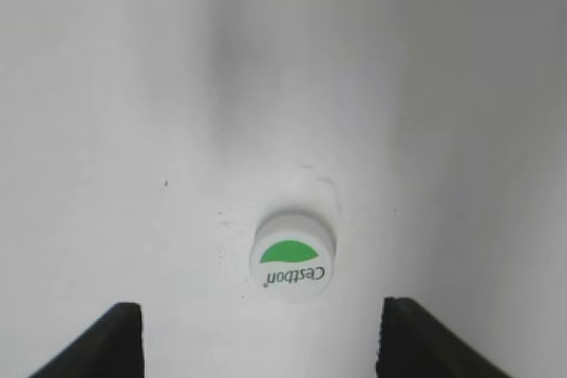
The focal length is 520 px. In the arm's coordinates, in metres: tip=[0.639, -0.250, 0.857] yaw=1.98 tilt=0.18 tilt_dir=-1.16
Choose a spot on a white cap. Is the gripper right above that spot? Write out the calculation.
White cap: pixel (294, 245)
Going straight down, the gripper lands at: (292, 225)
Error right in the image ≈ 0.000 m
Error up in the image ≈ -0.007 m
Image right, in the arm's axes = (cos(yaw), sin(yaw)) = (cos(1.98), sin(1.98)) = (-0.398, 0.917)
Image up, in the arm's axes = (-sin(yaw), cos(yaw)) = (-0.917, -0.398)
Move = error right * image right + error up * image up = 0.000 * (-0.398, 0.917) + (-0.007) * (-0.917, -0.398) = (0.006, 0.003) m
Target = tip + move = (0.639, -0.250) + (0.006, 0.003) = (0.645, -0.247) m
Distance to move = sqrt(0.006^2 + 0.003^2) = 0.007 m
Lined up (within 0.02 m)? 0.007 < 0.02, so yes
